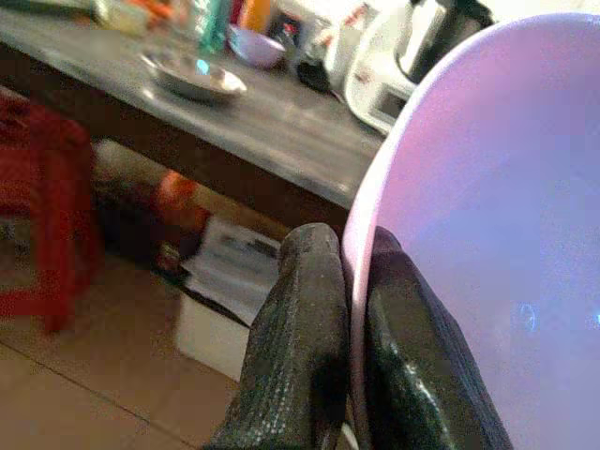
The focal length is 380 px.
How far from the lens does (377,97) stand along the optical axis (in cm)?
77.9

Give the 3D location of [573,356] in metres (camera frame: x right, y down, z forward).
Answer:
(0.097, 0.048, 0.135)

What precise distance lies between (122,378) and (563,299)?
3.237 ft

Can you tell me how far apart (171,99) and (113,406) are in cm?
72.1

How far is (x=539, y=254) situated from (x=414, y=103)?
93 mm

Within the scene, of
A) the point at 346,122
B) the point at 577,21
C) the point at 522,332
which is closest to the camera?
the point at 577,21

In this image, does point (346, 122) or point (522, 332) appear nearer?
point (522, 332)

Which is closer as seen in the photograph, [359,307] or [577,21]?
[359,307]

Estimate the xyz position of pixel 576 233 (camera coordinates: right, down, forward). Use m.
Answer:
(0.098, 0.005, 0.134)

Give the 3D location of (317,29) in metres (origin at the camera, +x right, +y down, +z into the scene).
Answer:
(0.046, -0.496, 0.983)

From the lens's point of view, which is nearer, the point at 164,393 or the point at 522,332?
the point at 522,332

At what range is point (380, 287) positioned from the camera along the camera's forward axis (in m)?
0.067

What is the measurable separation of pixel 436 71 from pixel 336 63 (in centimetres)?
97.6

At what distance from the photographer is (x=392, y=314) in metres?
0.062

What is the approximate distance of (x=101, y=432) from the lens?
0.811 m

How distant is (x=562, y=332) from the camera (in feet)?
0.445

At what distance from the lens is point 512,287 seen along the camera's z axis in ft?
0.438

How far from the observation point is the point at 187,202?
3.670 feet

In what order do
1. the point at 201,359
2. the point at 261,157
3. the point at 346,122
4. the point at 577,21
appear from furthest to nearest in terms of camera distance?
the point at 201,359, the point at 346,122, the point at 261,157, the point at 577,21

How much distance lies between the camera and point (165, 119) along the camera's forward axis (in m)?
0.464

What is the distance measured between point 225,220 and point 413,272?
1021mm

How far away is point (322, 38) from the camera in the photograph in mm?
969

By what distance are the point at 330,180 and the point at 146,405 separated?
2.427 feet
